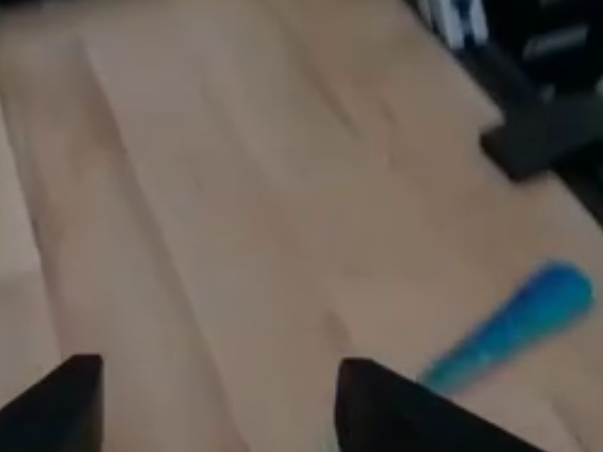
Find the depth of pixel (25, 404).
Its depth is about 0.082 metres.

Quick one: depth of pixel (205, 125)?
Around 0.329 metres.

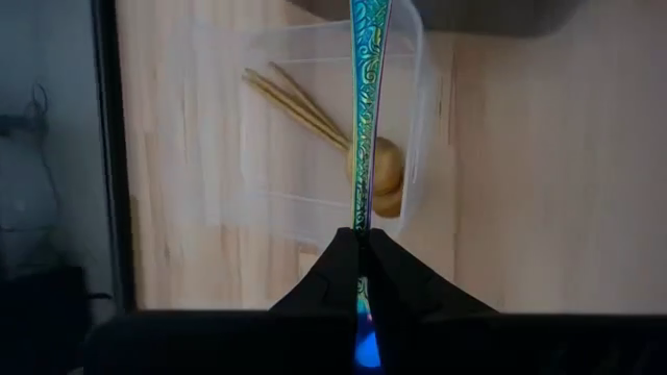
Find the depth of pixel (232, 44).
Its depth is about 0.318 metres.

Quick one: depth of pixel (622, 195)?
Around 0.193 metres.

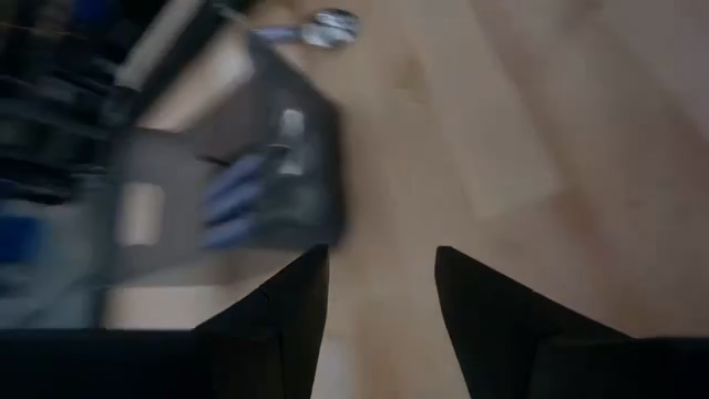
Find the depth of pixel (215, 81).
Its depth is about 0.411 metres.

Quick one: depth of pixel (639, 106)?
Around 0.152 metres.

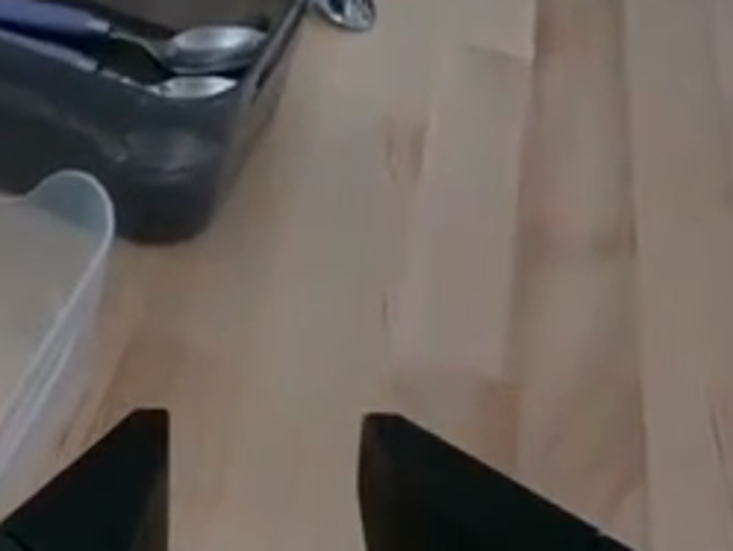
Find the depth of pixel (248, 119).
Its depth is about 0.354 metres.

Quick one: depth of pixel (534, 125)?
Around 0.448 metres.

